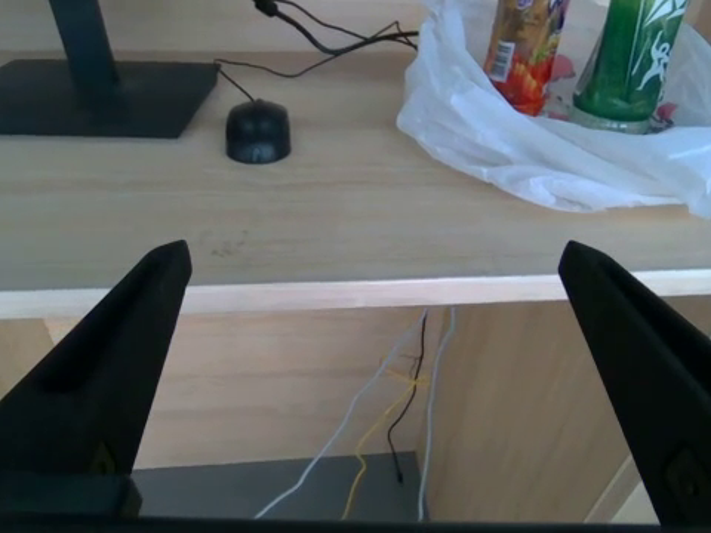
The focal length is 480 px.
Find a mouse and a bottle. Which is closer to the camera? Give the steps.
Mouse: at (259, 123), depth ≈ 36.3 cm
Bottle: at (618, 95), depth ≈ 40.7 cm
Depths: 36.3 < 40.7
Closer: mouse
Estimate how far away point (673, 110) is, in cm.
40.7
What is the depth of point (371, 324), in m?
0.891
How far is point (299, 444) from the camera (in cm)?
110.0
